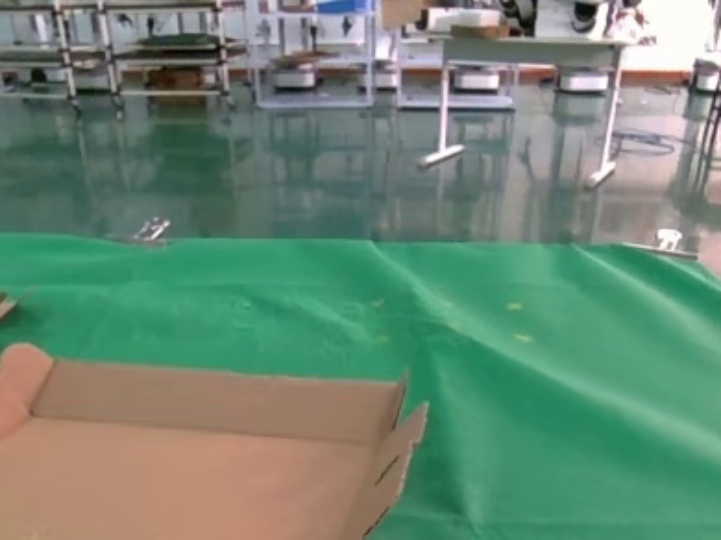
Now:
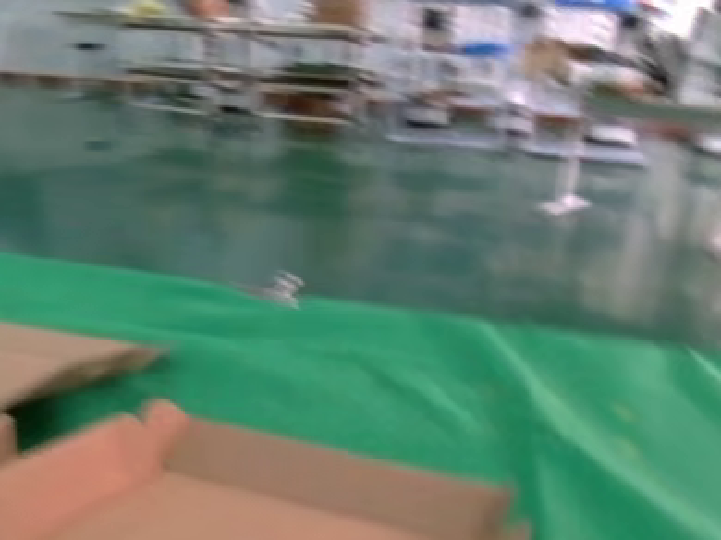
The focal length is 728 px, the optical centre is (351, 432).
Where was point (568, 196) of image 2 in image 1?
[442, 144]
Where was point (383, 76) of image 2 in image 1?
[244, 42]
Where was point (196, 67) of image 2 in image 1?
[45, 49]
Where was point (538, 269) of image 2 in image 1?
[424, 218]
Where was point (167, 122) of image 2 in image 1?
[24, 111]
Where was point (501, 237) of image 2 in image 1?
[384, 192]
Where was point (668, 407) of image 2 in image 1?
[557, 295]
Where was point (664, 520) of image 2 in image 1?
[566, 395]
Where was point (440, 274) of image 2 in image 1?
[328, 234]
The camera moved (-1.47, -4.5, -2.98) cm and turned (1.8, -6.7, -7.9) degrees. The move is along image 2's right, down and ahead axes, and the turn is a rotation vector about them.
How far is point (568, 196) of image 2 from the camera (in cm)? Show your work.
In image 1: (442, 144)
Lens distortion: small
Without the rotation = (442, 144) rotated by (-1.8, 6.7, 7.9) degrees = (566, 185)
Shift in y = 185 − 196 = -11 px
Pixels from centre = 185 − 432 = -247 px
Depth = (focal length × move down − pixels from centre × move ahead) ÷ shift = (728 × (-4.5) − (-247) × (-2.98)) ÷ (-11) = (-3276 − 736.06) ÷ (-11) = -4012.06 ÷ (-11) = 364.7 cm
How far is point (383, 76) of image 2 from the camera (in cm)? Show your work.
In image 1: (244, 42)
Lens distortion: small
Without the rotation = (244, 42) rotated by (-1.8, 6.7, 7.9) degrees = (382, 68)
Shift in y = 68 − 76 = -8 px, too small to triangulate
Depth by eye ≈ 454.6 cm
